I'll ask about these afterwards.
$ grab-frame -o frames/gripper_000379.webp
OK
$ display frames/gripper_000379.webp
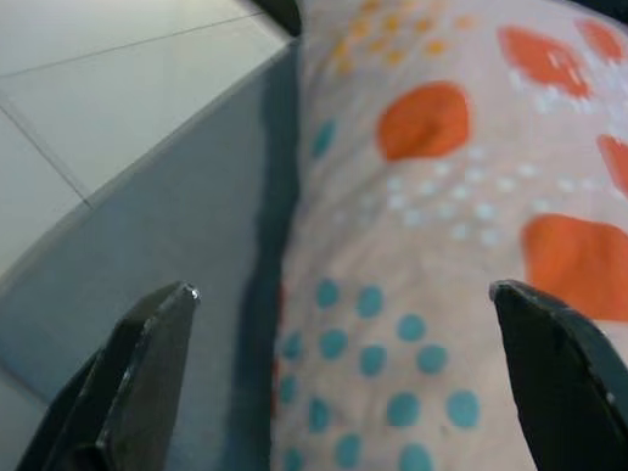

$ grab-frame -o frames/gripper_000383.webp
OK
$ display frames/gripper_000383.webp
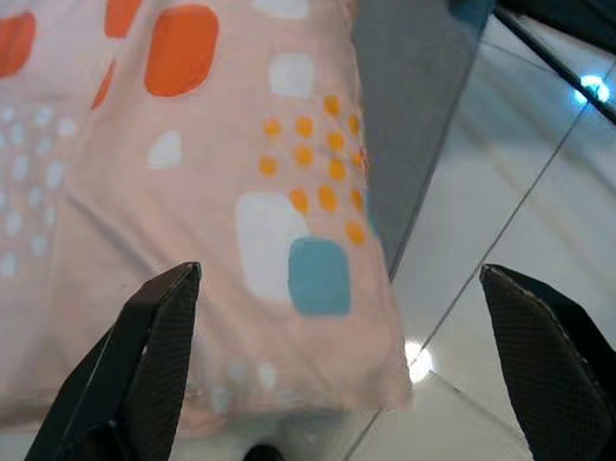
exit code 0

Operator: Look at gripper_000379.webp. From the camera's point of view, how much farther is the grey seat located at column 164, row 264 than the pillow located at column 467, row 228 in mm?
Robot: 93mm.
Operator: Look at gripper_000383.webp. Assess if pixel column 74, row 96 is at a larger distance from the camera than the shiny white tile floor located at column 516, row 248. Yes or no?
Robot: No.
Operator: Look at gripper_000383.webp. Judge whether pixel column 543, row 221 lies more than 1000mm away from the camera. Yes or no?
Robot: No.
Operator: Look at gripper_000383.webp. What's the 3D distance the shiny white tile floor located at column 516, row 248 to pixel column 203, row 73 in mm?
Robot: 647mm.
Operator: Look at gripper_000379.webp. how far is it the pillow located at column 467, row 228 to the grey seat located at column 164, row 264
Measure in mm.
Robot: 193mm.
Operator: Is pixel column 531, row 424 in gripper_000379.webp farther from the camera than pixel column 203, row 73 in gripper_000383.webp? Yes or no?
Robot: No.
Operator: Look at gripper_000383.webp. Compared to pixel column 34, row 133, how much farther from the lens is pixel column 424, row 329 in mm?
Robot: 460mm.
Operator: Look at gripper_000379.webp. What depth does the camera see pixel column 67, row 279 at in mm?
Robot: 297mm.
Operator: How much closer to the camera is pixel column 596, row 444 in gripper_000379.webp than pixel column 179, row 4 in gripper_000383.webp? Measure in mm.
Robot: 274mm.
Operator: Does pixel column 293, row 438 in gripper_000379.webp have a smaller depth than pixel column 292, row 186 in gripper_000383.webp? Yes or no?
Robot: Yes.
